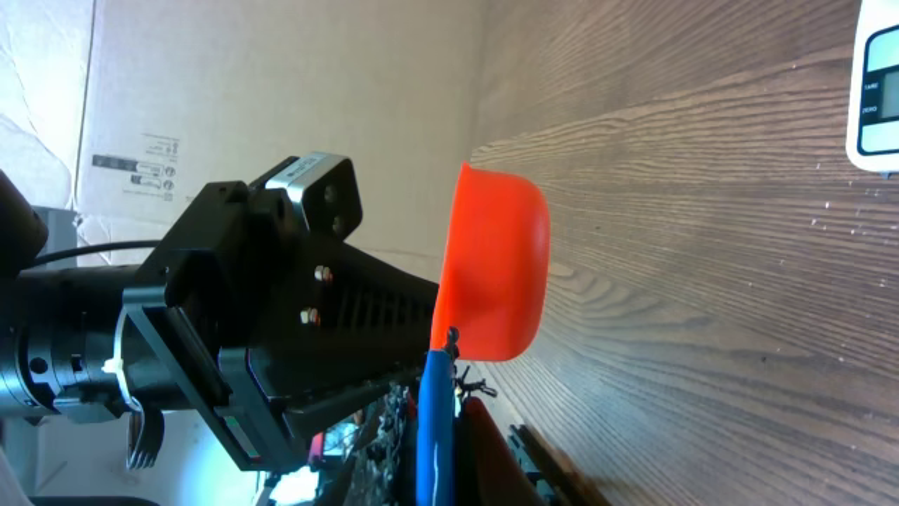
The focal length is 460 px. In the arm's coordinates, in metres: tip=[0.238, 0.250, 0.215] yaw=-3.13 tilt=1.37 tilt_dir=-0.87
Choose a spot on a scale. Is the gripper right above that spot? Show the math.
Scale: pixel (873, 128)
Going straight down, the gripper lands: right of the image
Gap right in the image ≈ -0.006 m
Gap up in the image ≈ 0.133 m
Image right, in the arm's axes = (cos(yaw), sin(yaw)) = (cos(-3.13), sin(-3.13)) = (-1.000, -0.012)
Image up, in the arm's axes = (-sin(yaw), cos(yaw)) = (0.012, -1.000)
Move = gap right · image right + gap up · image up = -0.006 · (-1.000, -0.012) + 0.133 · (0.012, -1.000) = (0.008, -0.133) m
Goal = tip + move = (0.238, 0.250) + (0.008, -0.133) = (0.246, 0.117) m
Distance to move = √(0.008² + (-0.133)²) = 0.133 m
Lined up (within 0.02 m)? 0.133 ≥ 0.02, so no
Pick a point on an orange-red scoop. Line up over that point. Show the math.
Orange-red scoop: pixel (492, 294)
Going straight down, the gripper lands: right of the image
Gap right in the image ≈ -0.023 m
Gap up in the image ≈ 0.036 m
Image right, in the arm's axes = (cos(yaw), sin(yaw)) = (cos(-3.13), sin(-3.13)) = (-1.000, -0.012)
Image up, in the arm's axes = (-sin(yaw), cos(yaw)) = (0.012, -1.000)
Move = gap right · image right + gap up · image up = -0.023 · (-1.000, -0.012) + 0.036 · (0.012, -1.000) = (0.023, -0.036) m
Goal = tip + move = (0.238, 0.250) + (0.023, -0.036) = (0.261, 0.214) m
Distance to move = √(0.023² + (-0.036)²) = 0.043 m
Lined up before the move (within 0.02 m)? 0.043 ≥ 0.02, so no
